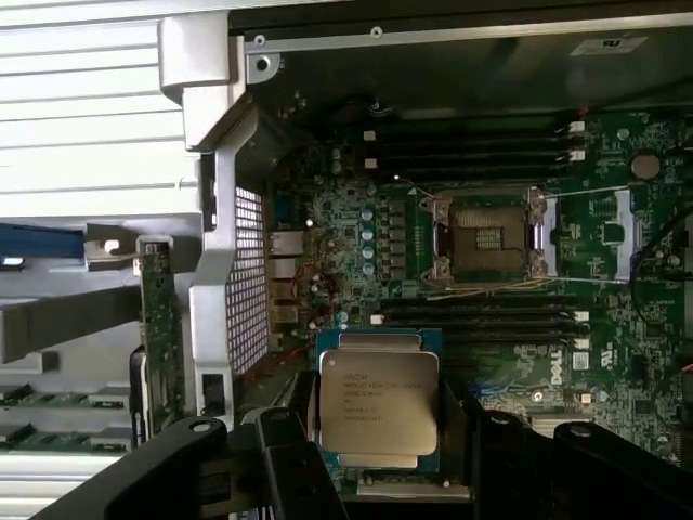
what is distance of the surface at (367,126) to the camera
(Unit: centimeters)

32.8 centimeters

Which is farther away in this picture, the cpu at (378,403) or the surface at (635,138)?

the surface at (635,138)

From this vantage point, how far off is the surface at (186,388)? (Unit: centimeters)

35.8 centimeters

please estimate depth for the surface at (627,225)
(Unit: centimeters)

31.6 centimeters

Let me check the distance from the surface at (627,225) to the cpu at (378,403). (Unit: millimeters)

276 millimeters

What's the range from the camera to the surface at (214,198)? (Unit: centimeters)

20.3 centimeters

